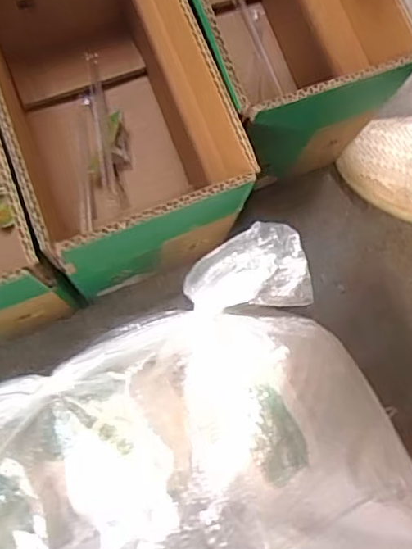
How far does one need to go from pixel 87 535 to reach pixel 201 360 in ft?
0.445

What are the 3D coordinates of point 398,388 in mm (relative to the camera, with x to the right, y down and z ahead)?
(178, 103, 575)

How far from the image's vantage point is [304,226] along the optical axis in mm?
586

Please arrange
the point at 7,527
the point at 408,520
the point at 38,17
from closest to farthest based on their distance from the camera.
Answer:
the point at 7,527 → the point at 408,520 → the point at 38,17

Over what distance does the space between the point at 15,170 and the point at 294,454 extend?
0.864 feet

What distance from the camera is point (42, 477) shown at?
0.431m

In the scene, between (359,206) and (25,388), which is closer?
(25,388)

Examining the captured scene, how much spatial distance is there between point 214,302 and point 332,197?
0.212 metres

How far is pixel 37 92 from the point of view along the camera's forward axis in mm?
574

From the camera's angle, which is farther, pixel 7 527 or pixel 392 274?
pixel 392 274

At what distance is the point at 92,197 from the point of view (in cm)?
56.4

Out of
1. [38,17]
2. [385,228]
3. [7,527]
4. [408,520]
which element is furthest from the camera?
[385,228]

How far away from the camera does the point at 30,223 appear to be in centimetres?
35.2

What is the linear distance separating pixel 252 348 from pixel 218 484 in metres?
0.091

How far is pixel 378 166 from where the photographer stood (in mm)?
567

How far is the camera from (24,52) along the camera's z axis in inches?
22.45

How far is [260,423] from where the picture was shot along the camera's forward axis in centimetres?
41.7

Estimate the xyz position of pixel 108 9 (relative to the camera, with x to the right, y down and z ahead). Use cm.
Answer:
(-10.0, -26.9, 57.2)

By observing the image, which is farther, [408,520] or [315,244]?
[315,244]

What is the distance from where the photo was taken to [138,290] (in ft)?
1.875

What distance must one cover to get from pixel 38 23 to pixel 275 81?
25.2 cm

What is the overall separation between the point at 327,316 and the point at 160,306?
159 mm

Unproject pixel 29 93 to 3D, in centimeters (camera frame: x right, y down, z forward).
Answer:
(-17.7, -18.1, 57.1)
